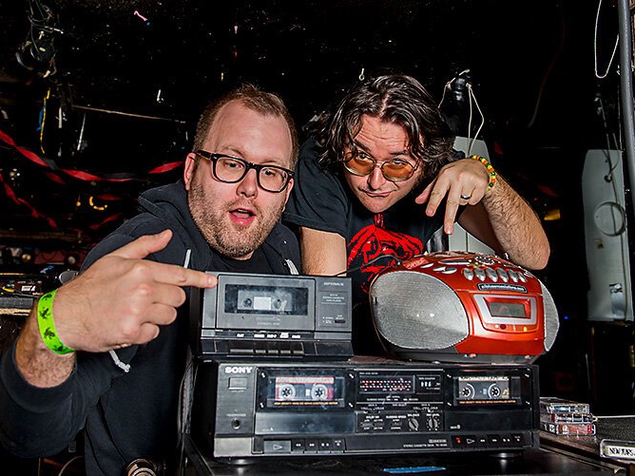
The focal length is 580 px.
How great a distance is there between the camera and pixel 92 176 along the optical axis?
4.17 metres

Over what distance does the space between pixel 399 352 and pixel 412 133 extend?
72 centimetres

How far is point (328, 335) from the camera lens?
2.84 ft

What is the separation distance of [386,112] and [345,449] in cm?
100

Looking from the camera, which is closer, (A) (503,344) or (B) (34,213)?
(A) (503,344)

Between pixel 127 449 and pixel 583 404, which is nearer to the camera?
pixel 583 404

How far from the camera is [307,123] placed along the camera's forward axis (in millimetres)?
3337

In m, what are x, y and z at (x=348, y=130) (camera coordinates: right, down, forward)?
(0.08, -0.29, 1.53)

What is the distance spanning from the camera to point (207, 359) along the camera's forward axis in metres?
0.80

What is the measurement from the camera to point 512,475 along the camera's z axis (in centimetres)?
72

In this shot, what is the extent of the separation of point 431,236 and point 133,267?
1.12 meters

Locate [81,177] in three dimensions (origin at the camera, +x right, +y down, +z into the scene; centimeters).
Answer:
(-172, -44, 423)

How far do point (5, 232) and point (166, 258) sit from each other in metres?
5.86

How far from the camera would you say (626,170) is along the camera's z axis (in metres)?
1.28

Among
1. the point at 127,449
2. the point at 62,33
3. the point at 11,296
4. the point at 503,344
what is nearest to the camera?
the point at 503,344

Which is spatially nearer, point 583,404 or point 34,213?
point 583,404

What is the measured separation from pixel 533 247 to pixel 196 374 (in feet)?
3.02

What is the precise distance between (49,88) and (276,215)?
2713 millimetres

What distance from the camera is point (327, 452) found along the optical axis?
0.75 meters

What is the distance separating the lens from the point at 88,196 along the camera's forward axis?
510cm

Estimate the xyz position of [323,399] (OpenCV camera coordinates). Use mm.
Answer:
(8, 215, 769)

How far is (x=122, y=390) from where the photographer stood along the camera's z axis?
3.79 feet

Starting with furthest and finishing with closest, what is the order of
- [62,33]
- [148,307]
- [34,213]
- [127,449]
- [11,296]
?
1. [34,213]
2. [62,33]
3. [11,296]
4. [127,449]
5. [148,307]
